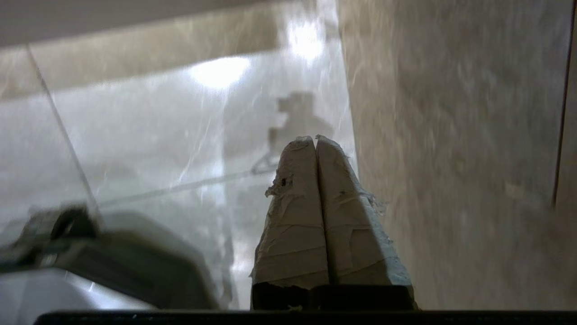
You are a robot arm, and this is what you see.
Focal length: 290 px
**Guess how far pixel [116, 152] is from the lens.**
About 23.3 inches

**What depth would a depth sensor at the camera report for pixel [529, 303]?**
About 10.1 inches

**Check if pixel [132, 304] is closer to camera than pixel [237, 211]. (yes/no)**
Yes

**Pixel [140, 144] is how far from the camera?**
About 23.3 inches

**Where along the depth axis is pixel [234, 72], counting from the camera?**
About 22.7 inches

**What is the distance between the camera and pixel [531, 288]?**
About 9.9 inches

